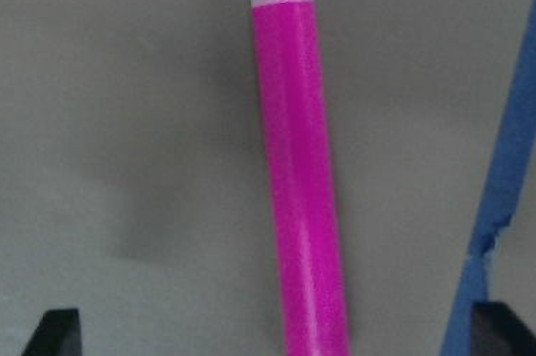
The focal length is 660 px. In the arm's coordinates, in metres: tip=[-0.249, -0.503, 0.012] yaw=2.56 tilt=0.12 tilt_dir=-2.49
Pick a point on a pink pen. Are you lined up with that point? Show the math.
Pink pen: pixel (287, 49)
Going straight down, the gripper lands at: (265, 306)
Gap right in the image ≈ 0.006 m
Gap up in the image ≈ 0.066 m
Image right, in the arm's axes = (cos(yaw), sin(yaw)) = (cos(2.56), sin(2.56)) = (-0.836, 0.549)
Image up, in the arm's axes = (-sin(yaw), cos(yaw)) = (-0.549, -0.836)
Move = gap right × image right + gap up × image up = 0.006 × (-0.836, 0.549) + 0.066 × (-0.549, -0.836) = (-0.041, -0.052) m
New position = tip + move = (-0.249, -0.503) + (-0.041, -0.052) = (-0.290, -0.555) m
Length of the move = √((-0.041)² + (-0.052)²) = 0.066 m
Lined up (within 0.02 m)? 0.066 ≥ 0.02, so no
